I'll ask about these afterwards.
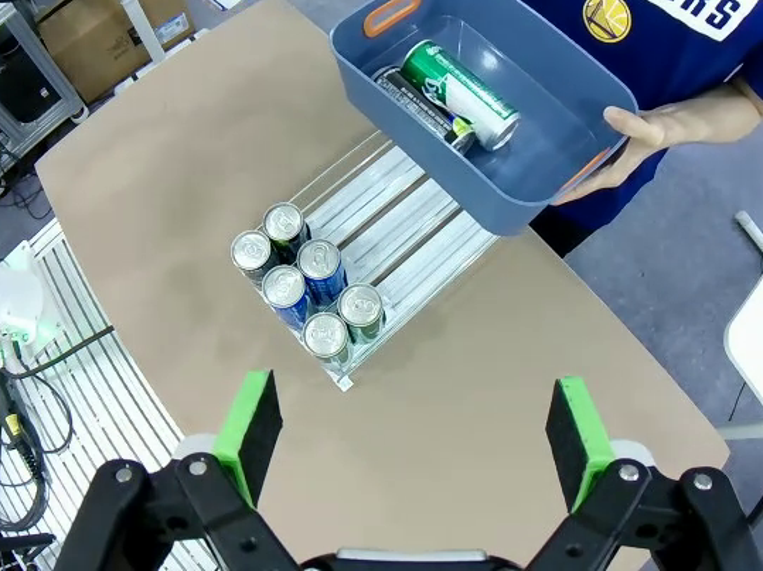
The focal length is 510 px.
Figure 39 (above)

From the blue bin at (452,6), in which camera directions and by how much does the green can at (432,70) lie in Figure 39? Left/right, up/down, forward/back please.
left 0.029 m, down 0.109 m, back 0.068 m

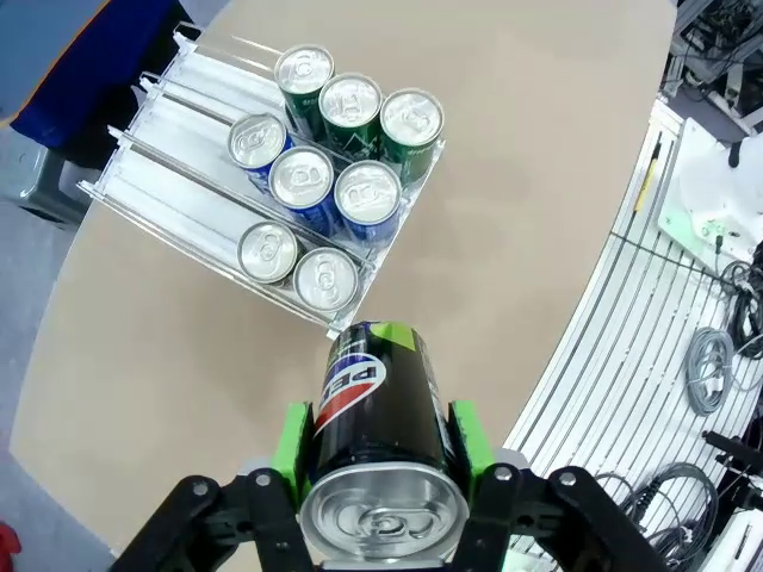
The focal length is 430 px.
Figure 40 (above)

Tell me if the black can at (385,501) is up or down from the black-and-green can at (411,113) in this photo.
down

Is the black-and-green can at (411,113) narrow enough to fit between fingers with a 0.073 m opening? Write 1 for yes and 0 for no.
1

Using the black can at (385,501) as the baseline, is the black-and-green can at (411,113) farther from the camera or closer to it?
farther

